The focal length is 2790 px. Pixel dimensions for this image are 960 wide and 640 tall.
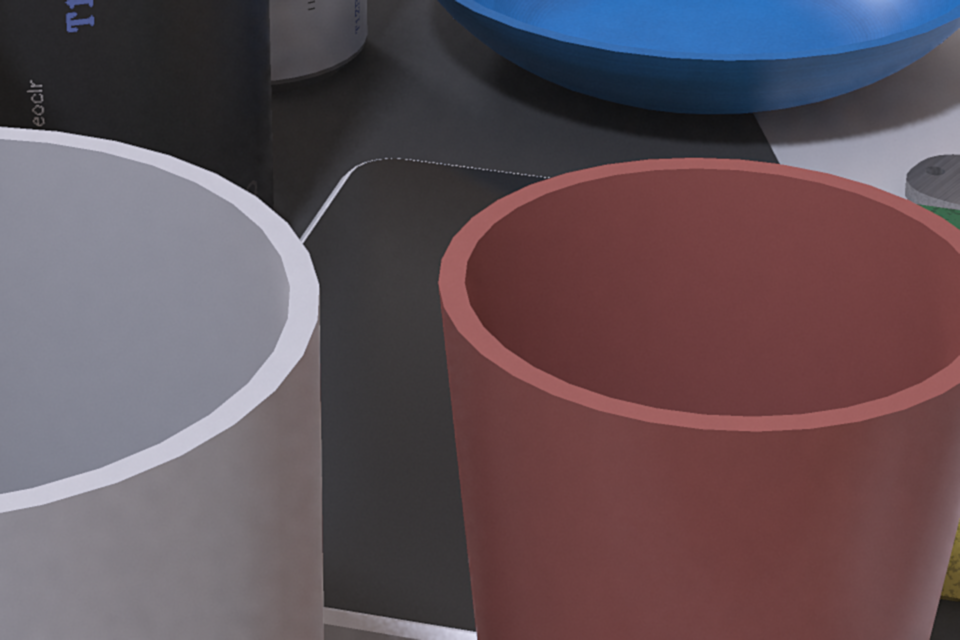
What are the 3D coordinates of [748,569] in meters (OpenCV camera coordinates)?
(0.029, 0.027, 0.304)

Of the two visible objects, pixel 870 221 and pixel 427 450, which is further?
pixel 427 450

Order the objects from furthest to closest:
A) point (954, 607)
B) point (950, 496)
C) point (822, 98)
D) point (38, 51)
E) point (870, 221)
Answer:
point (822, 98) → point (38, 51) → point (954, 607) → point (870, 221) → point (950, 496)

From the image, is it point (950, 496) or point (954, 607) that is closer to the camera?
point (950, 496)

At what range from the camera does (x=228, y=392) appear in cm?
31.7

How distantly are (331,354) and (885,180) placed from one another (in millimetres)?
139

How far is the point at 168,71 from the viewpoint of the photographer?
0.478m

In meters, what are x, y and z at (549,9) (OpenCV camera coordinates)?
(0.015, -0.069, 0.620)

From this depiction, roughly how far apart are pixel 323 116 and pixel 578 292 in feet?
0.781

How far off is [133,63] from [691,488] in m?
0.203

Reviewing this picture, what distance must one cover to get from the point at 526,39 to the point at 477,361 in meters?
0.254

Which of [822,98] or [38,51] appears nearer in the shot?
[38,51]

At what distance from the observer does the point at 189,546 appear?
26.4 cm

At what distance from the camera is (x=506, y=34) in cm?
55.9

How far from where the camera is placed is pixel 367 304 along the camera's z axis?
19.40 inches

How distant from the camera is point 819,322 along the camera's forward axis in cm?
35.1

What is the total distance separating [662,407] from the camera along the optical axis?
360mm

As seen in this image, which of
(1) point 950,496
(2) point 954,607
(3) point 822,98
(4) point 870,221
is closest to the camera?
(1) point 950,496

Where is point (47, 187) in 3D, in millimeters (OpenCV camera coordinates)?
(-49, -15, 319)

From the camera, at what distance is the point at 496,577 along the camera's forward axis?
324 mm

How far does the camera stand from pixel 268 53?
0.512 meters

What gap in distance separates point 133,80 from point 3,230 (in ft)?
0.509

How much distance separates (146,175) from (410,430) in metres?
0.150
